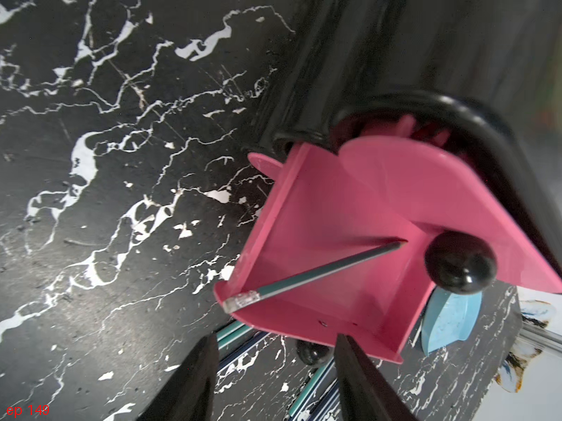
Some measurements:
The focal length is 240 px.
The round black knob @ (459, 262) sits 4.7 in from the camera.
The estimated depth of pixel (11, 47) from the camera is 5.7 in.
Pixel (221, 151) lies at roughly 8.3 in from the camera.
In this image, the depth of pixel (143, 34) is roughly 6.9 in.
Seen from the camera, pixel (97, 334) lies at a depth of 7.2 in.
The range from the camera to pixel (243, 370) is 9.6 in.
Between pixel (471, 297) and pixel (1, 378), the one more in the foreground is pixel (1, 378).
